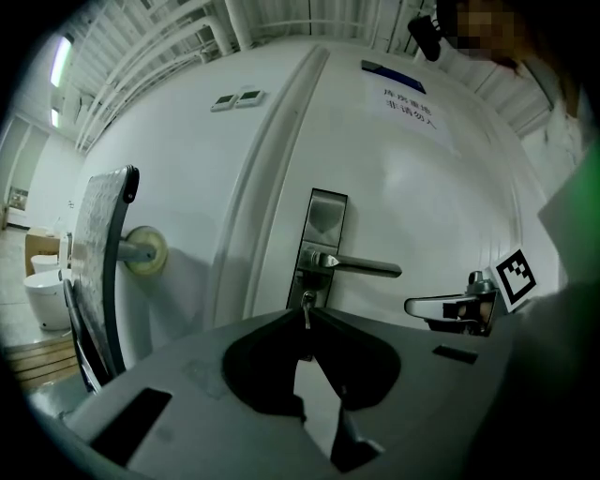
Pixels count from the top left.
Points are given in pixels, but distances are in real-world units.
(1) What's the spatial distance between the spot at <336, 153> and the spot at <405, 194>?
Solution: 0.173 meters.
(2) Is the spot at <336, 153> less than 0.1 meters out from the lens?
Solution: No.
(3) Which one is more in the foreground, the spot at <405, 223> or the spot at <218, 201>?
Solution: The spot at <405, 223>.
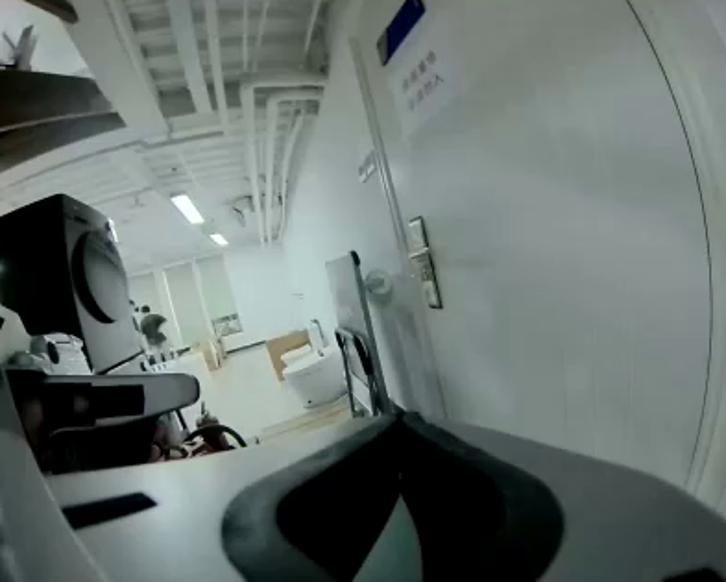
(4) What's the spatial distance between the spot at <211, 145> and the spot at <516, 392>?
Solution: 2.998 meters.
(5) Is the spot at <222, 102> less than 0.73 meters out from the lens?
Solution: No.
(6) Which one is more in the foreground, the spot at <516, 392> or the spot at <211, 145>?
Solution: The spot at <516, 392>.
